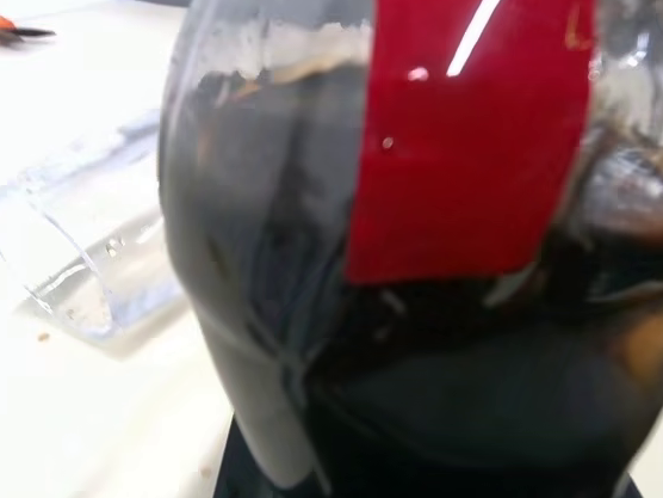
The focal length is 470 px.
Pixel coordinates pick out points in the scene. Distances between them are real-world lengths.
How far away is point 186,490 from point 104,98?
14.76 inches

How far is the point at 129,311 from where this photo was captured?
19.4 cm

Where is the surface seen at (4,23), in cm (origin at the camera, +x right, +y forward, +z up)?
(-40.2, 59.2, 27.8)

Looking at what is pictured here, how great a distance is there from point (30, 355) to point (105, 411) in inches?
1.78

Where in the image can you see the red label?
(470,112)

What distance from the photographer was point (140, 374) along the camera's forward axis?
0.174 m

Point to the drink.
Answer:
(446, 387)

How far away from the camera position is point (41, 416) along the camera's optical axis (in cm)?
16.1

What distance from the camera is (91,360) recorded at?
0.589 feet

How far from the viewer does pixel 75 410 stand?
162mm

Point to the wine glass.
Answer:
(82, 237)

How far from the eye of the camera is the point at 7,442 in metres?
0.153

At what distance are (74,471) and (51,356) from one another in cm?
5.2

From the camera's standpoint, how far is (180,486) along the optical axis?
142 mm

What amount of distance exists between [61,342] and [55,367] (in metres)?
0.013

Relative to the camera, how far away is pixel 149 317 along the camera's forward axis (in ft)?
0.637

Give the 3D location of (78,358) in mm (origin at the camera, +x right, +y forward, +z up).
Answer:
(-94, 180, -41)
